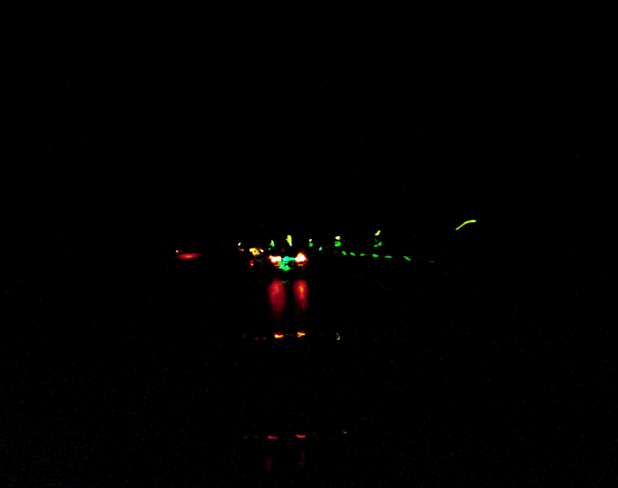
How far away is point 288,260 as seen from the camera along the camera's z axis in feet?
36.3

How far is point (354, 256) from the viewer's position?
1978 cm

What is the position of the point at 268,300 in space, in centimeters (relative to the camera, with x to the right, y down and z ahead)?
(-136, 173, 705)

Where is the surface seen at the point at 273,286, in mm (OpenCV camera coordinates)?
(-1661, 1779, 9544)

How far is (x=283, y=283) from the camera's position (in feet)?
35.0

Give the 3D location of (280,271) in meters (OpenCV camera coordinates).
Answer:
(-1.53, 1.34, 10.90)

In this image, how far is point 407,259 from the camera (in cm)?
1261

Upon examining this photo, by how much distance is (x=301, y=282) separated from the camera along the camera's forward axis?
1059cm

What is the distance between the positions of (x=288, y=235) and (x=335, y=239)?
16.0 meters

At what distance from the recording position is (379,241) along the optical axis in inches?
666

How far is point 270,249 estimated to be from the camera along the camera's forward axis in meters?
46.0

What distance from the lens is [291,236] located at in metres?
39.4

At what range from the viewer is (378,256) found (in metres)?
16.2

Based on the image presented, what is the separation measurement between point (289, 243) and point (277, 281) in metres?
28.7

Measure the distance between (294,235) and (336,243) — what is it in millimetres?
15756
